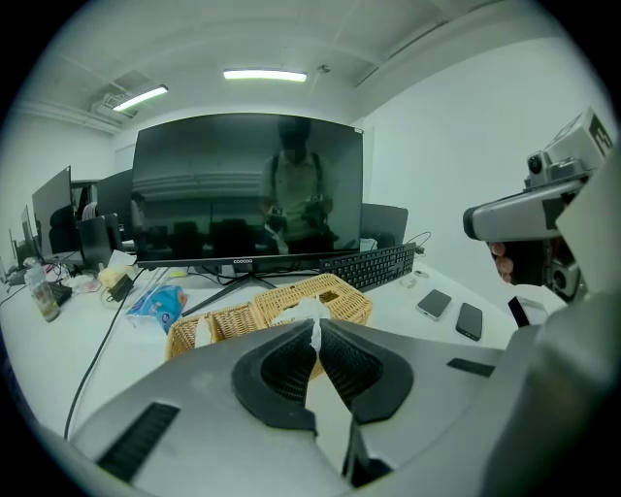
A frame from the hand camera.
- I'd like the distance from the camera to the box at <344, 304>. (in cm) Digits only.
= 23.3
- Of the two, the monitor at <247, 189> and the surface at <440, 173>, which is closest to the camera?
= monitor at <247, 189>
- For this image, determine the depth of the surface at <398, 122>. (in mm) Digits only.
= 1167
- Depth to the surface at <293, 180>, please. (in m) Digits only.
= 0.321
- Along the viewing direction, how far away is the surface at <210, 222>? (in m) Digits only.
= 0.290
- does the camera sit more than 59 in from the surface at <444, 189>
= No
